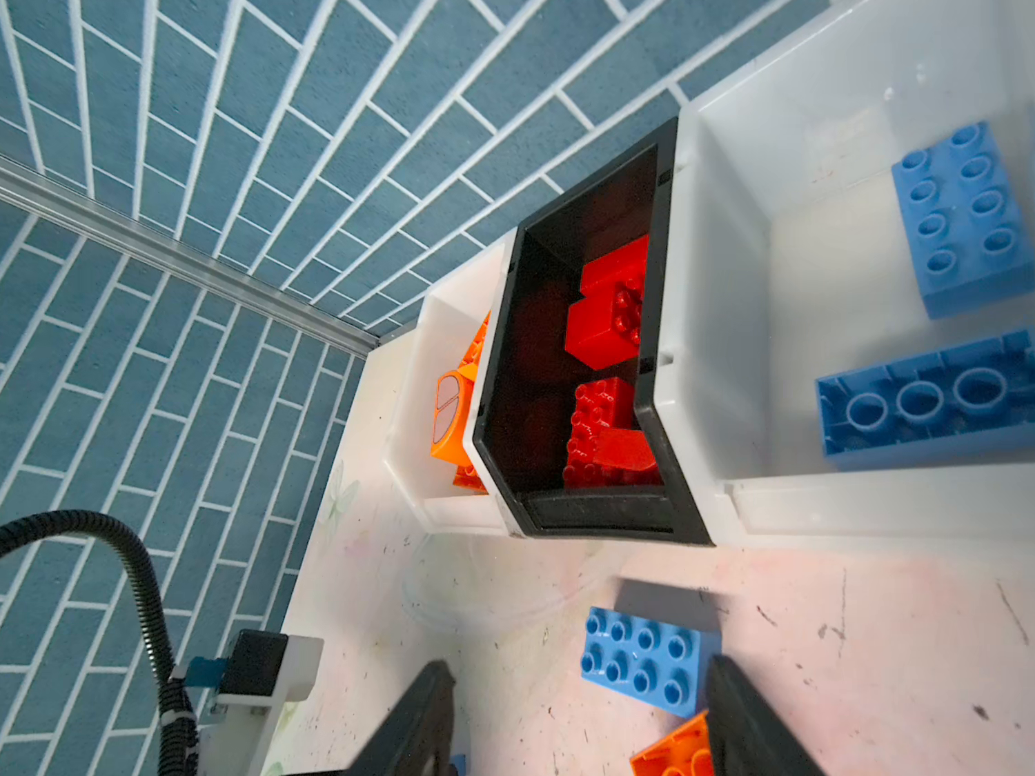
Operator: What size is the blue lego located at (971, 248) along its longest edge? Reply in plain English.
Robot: close to 6.6 centimeters
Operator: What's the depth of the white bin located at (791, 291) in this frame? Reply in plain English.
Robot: Roughly 23.5 centimeters.
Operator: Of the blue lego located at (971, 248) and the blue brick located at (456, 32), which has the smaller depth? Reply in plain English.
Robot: I'd say the blue lego.
